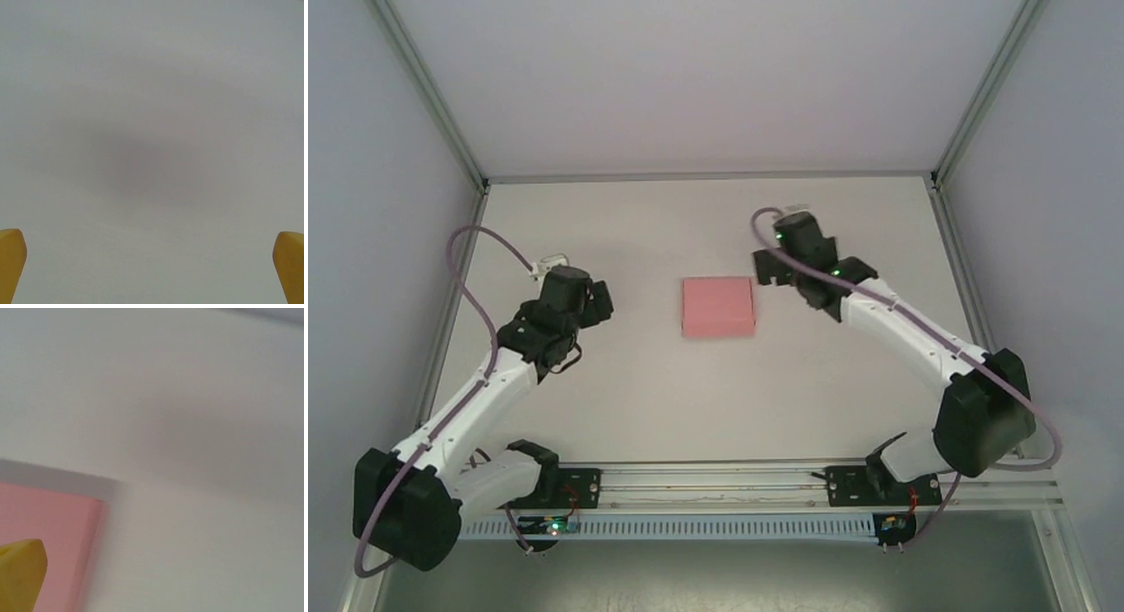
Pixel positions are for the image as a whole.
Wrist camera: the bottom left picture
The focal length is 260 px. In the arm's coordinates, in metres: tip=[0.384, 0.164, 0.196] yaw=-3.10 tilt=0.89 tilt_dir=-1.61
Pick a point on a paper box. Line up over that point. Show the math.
Paper box: at (24, 514)
Spot straight below the gripper: (162, 562)
Error right in the picture ~ -0.140 m
Error up in the picture ~ 0.045 m
Picture right, in the arm's axes = (cos(yaw), sin(yaw)) = (cos(-3.10), sin(-3.10)) = (-0.999, -0.042)
Picture up, in the arm's axes = (-sin(yaw), cos(yaw)) = (0.042, -0.999)
Move = error right * picture right + error up * picture up = -0.140 * (-0.999, -0.042) + 0.045 * (0.042, -0.999) = (0.142, -0.039) m
Goal = tip + move = (0.384, 0.164) + (0.142, -0.039) = (0.526, 0.125) m
Length of the move = sqrt(0.142**2 + (-0.039)**2) = 0.147 m
Lined up before moving (within 0.02 m)? 0.147 >= 0.02, so no
